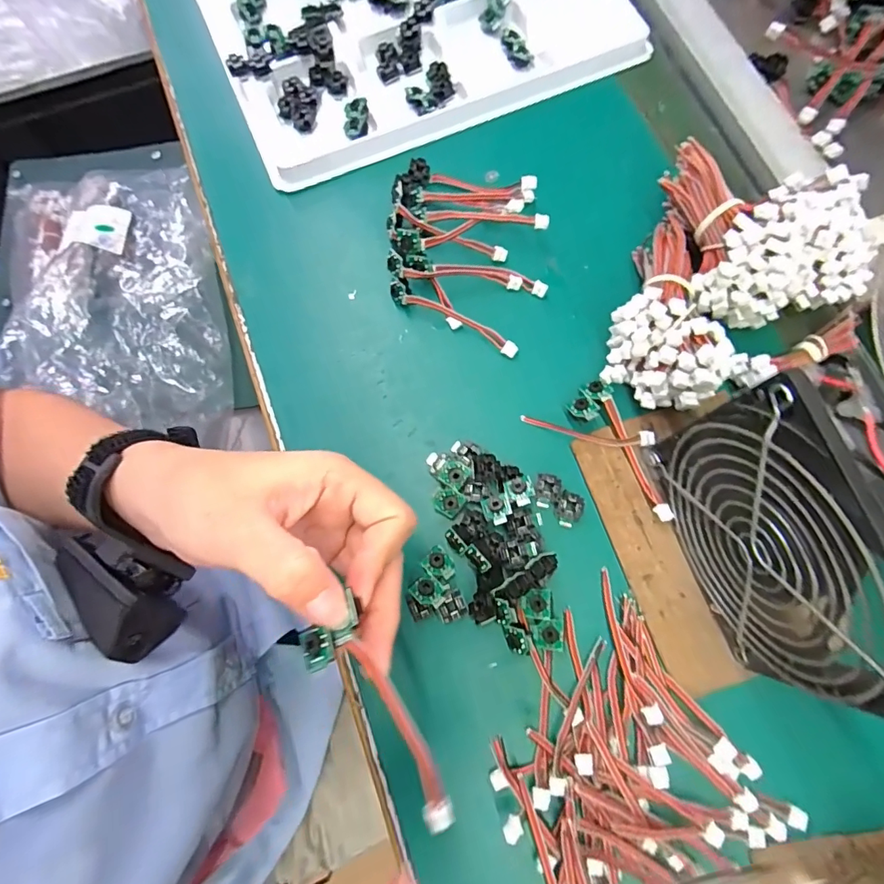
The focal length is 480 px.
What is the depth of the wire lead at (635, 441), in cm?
27.4
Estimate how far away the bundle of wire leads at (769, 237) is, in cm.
27.4
